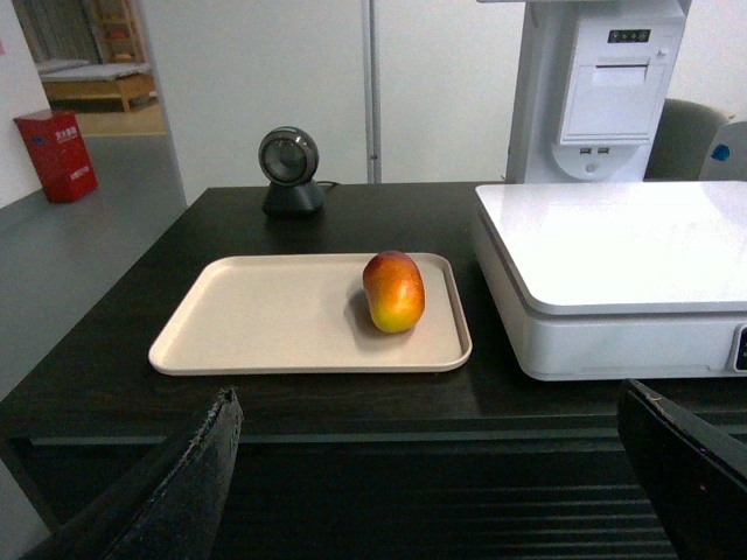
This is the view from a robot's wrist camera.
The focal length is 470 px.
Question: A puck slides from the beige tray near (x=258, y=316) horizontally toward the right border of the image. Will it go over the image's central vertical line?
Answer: yes

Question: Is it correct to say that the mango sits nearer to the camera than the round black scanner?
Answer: yes

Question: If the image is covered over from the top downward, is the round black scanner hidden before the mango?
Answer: yes

